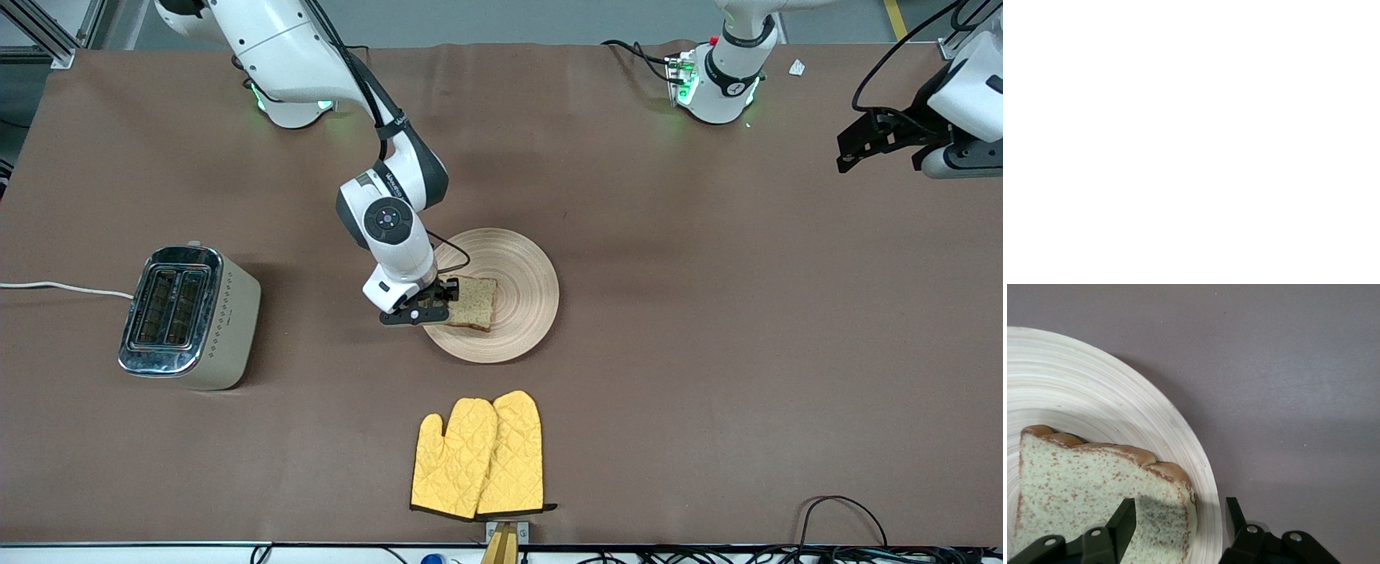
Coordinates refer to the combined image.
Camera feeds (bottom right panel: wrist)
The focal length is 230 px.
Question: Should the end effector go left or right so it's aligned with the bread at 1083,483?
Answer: left

